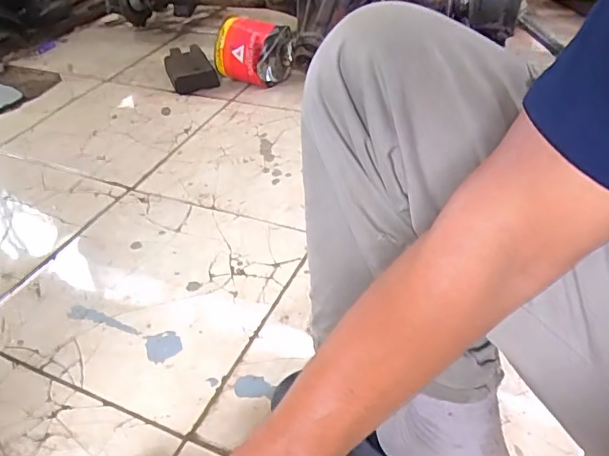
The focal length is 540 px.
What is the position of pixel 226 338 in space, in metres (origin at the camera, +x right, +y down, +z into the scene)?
(-0.109, 0.154, 0.750)

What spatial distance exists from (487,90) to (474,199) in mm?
103

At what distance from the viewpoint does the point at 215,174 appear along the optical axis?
42.33 inches

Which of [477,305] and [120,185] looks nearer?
[477,305]

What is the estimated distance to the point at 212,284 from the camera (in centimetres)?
83.4

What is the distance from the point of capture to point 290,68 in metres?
1.422

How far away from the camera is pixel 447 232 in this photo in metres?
0.291

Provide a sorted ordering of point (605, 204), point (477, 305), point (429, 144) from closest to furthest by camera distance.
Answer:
point (605, 204) → point (477, 305) → point (429, 144)

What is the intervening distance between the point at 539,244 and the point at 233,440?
0.472 meters

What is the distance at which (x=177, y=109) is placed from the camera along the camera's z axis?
51.53 inches

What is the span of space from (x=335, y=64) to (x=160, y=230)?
25.45 inches

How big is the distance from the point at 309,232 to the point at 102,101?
41.84 inches

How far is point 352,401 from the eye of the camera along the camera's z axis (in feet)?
1.095

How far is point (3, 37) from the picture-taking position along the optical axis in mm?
1524

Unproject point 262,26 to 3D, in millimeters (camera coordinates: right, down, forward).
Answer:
(-108, -506, 1344)

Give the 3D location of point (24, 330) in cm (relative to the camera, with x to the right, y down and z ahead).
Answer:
(-40.7, 15.0, 76.3)

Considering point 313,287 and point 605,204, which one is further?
point 313,287

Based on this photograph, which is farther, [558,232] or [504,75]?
[504,75]

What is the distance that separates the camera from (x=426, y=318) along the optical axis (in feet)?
0.983

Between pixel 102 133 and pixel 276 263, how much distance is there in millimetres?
610

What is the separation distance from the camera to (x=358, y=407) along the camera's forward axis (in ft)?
1.099

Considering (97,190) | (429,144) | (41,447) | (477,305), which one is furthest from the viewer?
(97,190)

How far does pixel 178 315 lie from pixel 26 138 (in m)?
0.697
